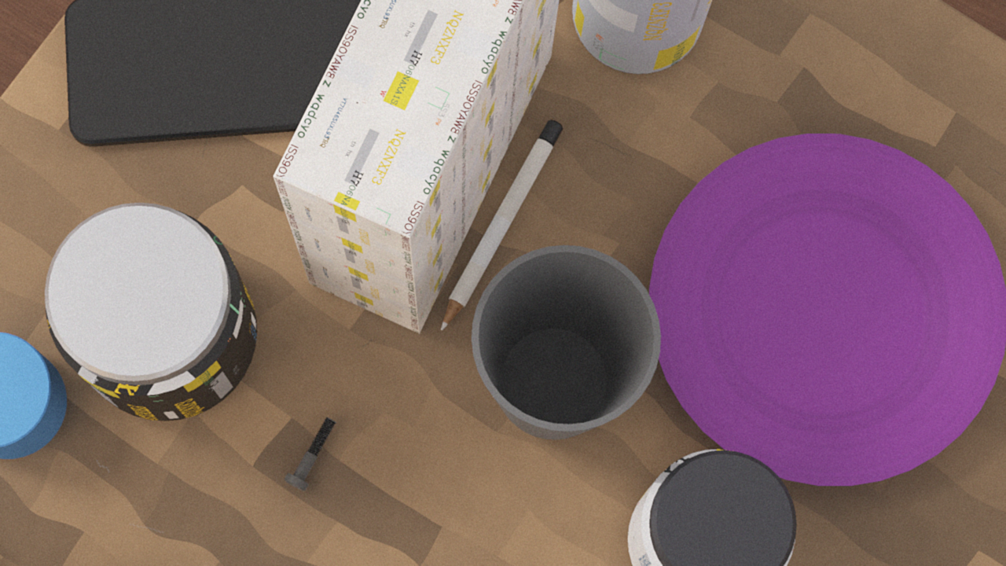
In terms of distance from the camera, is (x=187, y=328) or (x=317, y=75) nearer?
(x=187, y=328)

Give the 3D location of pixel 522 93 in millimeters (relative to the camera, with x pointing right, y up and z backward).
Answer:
(9, 89, -940)

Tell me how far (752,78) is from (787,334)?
0.13 metres

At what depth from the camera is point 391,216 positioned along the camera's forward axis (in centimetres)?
77.3

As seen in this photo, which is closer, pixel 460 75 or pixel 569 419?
pixel 460 75

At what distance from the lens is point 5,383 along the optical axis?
2.998 ft

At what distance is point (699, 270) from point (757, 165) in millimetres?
59

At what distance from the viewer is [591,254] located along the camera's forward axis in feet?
2.81

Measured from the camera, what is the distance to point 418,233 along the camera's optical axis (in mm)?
791

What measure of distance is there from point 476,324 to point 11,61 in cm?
89.6

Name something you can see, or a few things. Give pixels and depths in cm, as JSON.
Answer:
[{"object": "phone", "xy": [196, 66], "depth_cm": 98.2}, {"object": "cup", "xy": [565, 340], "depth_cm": 96.1}]

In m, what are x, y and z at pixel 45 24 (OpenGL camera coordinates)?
(-0.376, 0.213, -1.637)

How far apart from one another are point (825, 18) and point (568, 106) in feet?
0.46

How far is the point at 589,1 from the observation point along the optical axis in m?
0.94

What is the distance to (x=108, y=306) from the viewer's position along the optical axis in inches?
33.85

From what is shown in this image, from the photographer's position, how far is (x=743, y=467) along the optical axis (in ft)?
2.81

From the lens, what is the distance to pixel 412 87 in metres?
0.79
